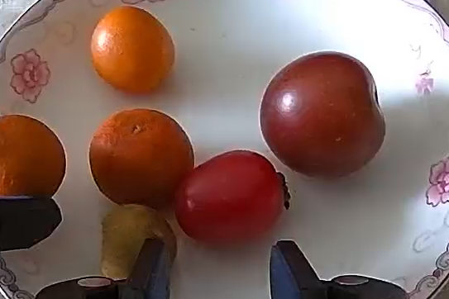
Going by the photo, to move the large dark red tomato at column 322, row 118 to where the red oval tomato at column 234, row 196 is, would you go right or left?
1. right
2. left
2. left
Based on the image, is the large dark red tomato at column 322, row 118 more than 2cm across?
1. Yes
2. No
1. Yes
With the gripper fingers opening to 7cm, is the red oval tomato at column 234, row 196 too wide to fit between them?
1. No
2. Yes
1. No
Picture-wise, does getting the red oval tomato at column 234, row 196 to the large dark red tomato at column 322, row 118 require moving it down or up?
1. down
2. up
2. up
